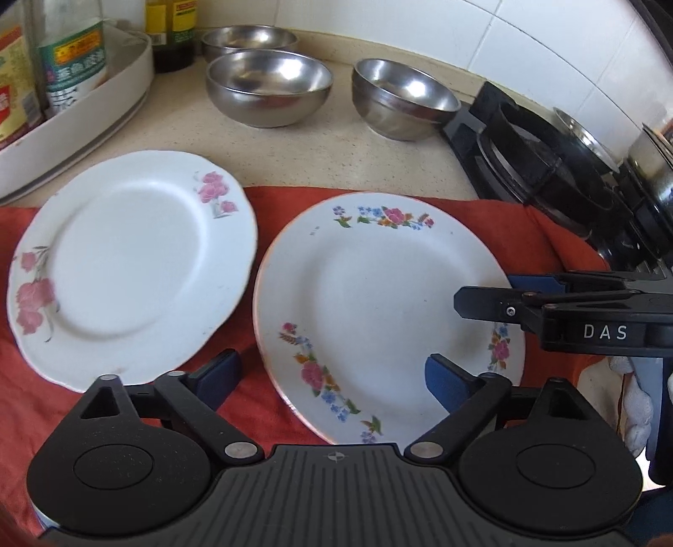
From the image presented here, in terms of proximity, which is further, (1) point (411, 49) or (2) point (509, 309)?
(1) point (411, 49)

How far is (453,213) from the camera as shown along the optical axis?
0.808 ft

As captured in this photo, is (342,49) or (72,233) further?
(342,49)

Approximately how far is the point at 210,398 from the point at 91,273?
11.9 cm

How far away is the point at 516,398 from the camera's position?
8.0cm

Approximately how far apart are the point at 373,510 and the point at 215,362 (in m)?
0.09

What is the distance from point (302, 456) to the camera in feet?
0.19

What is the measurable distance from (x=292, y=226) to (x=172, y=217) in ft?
0.26

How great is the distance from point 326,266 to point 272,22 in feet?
1.29

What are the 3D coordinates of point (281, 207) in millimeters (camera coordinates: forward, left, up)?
(207, 36, 52)

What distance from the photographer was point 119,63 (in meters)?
0.20

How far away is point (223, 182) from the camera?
0.19m

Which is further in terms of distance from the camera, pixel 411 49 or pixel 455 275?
pixel 411 49

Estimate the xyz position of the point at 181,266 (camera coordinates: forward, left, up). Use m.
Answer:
(0.166, 0.087, 0.010)

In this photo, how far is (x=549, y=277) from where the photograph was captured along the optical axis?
0.18 m

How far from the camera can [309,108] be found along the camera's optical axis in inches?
9.25

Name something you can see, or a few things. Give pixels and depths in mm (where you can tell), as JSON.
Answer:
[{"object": "steel pot", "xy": [648, 151]}, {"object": "pink-flowered plate", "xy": [130, 261], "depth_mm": 160}, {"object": "red cloth", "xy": [526, 240], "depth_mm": 247}]

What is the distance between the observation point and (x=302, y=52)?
36.7cm
